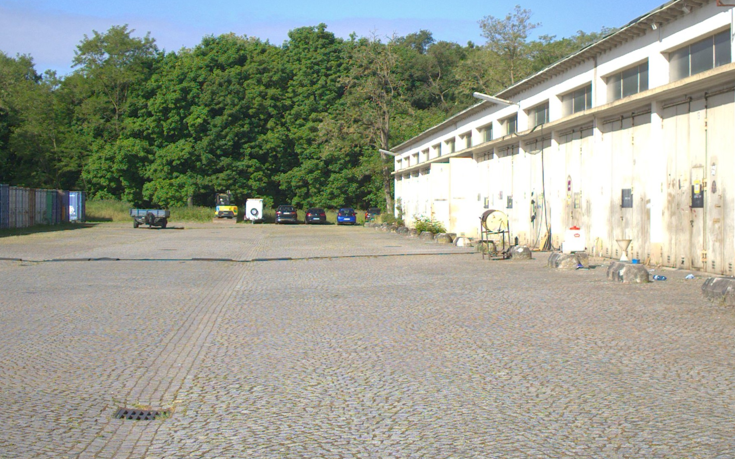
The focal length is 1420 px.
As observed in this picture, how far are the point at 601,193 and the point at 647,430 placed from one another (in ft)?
100

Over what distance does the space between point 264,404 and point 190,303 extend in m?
11.1

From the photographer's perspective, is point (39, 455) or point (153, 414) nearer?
point (39, 455)

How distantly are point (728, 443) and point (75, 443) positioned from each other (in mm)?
4263

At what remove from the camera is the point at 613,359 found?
13631 millimetres

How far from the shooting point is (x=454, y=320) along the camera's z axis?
18.3 metres

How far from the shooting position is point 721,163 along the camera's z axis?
28.5m

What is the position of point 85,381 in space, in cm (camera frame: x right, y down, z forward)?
(-250, 134, 1259)

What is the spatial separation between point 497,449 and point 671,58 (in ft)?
79.5

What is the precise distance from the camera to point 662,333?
1615cm

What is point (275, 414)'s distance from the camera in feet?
34.8

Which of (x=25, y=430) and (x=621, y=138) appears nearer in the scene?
(x=25, y=430)

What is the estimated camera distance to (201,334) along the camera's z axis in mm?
17174

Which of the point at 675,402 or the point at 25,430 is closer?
the point at 25,430

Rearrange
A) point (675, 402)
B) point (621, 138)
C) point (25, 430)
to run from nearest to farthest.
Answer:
point (25, 430), point (675, 402), point (621, 138)

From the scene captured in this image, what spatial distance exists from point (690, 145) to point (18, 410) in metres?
22.4

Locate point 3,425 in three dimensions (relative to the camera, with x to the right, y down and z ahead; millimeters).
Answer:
(-2531, 1357, 9860)

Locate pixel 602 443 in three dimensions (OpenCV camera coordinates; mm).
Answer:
(1477, 1339, 8931)

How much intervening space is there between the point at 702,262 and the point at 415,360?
17275 mm

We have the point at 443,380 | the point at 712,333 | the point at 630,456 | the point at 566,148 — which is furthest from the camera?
the point at 566,148

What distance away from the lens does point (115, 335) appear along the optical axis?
16624mm

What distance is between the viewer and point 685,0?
2927 cm

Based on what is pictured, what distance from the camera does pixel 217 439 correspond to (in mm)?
9535
